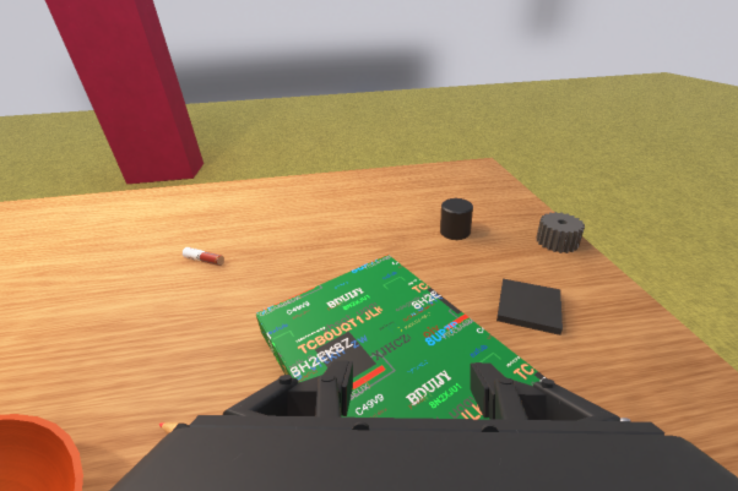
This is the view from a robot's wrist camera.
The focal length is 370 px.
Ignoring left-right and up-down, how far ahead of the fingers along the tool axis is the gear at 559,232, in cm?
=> Moving straight along its axis, the tool tip reaches the level of the gear at 559,232 after 19.8 cm.
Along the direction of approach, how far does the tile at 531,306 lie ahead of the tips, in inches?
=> The along-axis distance from the fingertips to the tile at 531,306 works out to 5.4 in.
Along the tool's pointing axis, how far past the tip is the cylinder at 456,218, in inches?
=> Moving straight along its axis, the tool tip reaches the level of the cylinder at 456,218 after 8.6 in.
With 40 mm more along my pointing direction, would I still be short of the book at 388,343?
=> yes
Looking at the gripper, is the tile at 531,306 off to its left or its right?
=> Relative to the end effector, the tile at 531,306 falls on the right.
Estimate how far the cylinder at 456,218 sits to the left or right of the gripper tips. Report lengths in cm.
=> Taken left-right from the claw, the cylinder at 456,218 is located 5.8 cm to the right.
